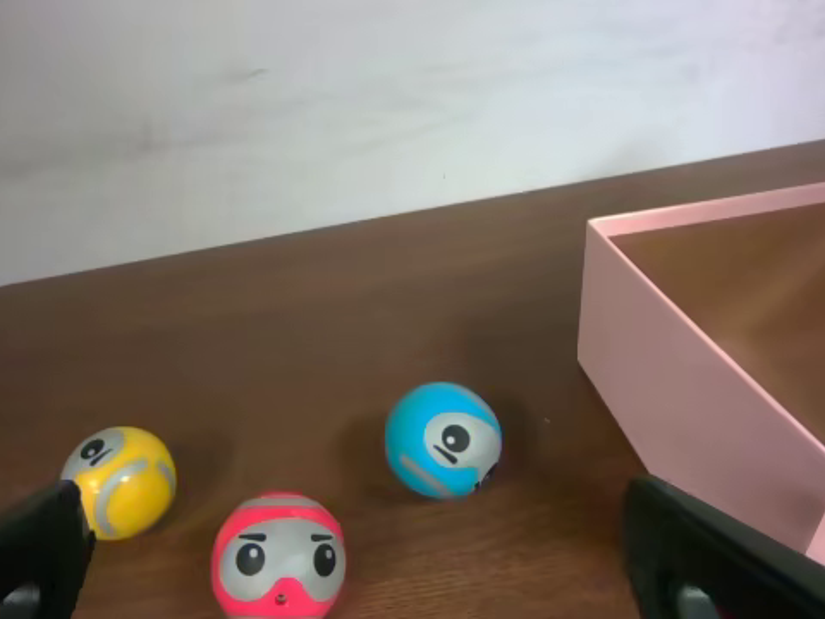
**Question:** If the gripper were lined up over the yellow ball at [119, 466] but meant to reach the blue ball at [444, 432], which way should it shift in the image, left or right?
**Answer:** right

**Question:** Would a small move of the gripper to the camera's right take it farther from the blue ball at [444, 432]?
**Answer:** no

